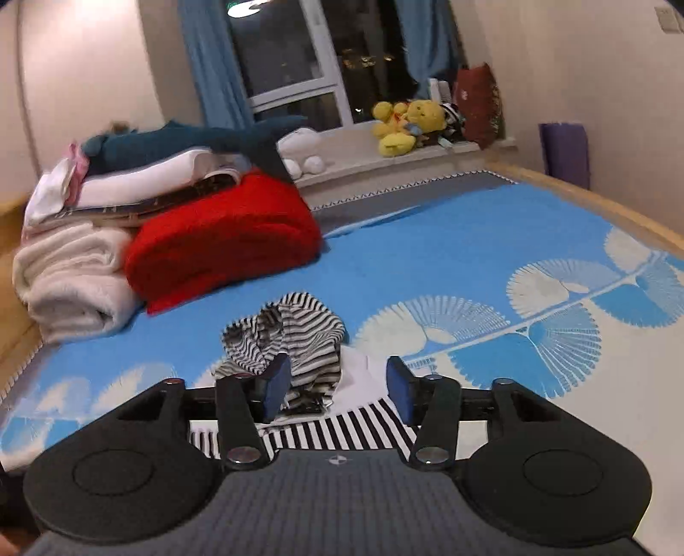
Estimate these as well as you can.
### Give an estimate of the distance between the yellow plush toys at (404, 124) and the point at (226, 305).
About 1067 mm.

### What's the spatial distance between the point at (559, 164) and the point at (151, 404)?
About 1403 mm.

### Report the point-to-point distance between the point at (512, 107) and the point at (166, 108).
About 1535 mm.

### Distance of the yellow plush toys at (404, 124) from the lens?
About 1264 mm.

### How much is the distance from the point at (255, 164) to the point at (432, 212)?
About 599 mm.

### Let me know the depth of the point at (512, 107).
About 1090 mm.

